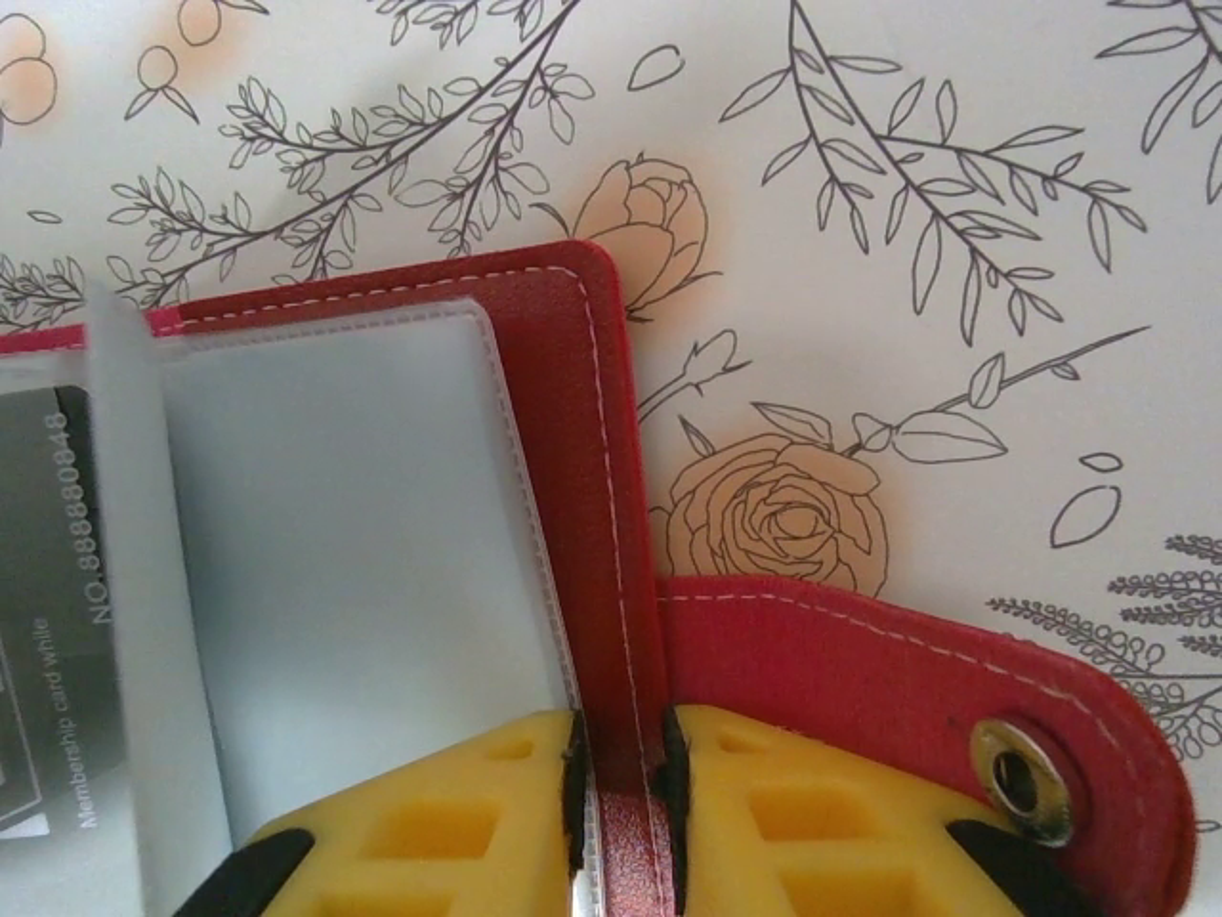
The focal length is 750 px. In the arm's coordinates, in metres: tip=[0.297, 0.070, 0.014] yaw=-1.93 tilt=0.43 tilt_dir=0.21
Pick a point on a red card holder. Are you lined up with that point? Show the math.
Red card holder: at (631, 497)
Spot straight below the gripper: (628, 737)
Error right in the image ≈ 0.001 m
Error up in the image ≈ 0.031 m
Image right, in the arm's axes = (cos(yaw), sin(yaw)) = (cos(-1.93), sin(-1.93)) = (-0.352, -0.936)
Image up, in the arm's axes = (-sin(yaw), cos(yaw)) = (0.936, -0.352)
Move = error right × image right + error up × image up = 0.001 × (-0.352, -0.936) + 0.031 × (0.936, -0.352) = (0.029, -0.012) m
New position = tip + move = (0.297, 0.070) + (0.029, -0.012) = (0.326, 0.058) m
Distance to move = √(0.029² + (-0.012)²) = 0.031 m
Lined up (within 0.02 m)? 0.031 ≥ 0.02, so no
